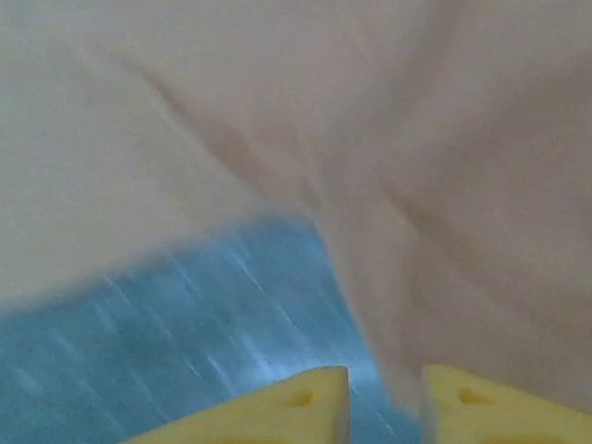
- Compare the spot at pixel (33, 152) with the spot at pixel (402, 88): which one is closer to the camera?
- The spot at pixel (402, 88)
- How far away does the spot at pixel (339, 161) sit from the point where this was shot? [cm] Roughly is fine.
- 15 cm
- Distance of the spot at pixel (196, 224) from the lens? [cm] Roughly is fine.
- 17 cm
